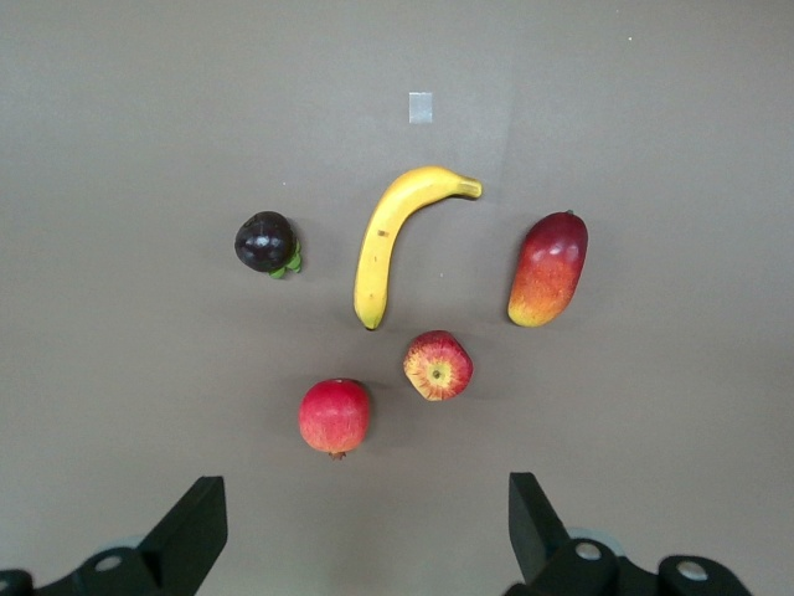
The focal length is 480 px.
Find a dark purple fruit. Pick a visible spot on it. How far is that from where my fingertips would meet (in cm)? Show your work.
Where the fingertips would meet: pixel (370, 485), depth ≈ 16.4 cm
Dark purple fruit: pixel (267, 242), depth ≈ 47.3 cm
Forward = object depth - fingertip depth = 47.3 - 16.4 = 30.9 cm
Right of the fingertips ≈ -12.1 cm
Down from the fingertips ≈ -12.2 cm
Straight-line distance = √(forward² + right² + down²) = √(30.9² + (-12.1)² + (-12.2)²) = 35.4 cm
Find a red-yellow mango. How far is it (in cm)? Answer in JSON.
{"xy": [546, 267], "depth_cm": 45.9}
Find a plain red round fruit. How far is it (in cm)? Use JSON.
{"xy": [335, 416], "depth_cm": 49.2}
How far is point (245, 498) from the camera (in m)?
0.588
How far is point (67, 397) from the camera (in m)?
0.574
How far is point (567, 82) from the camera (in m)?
0.476
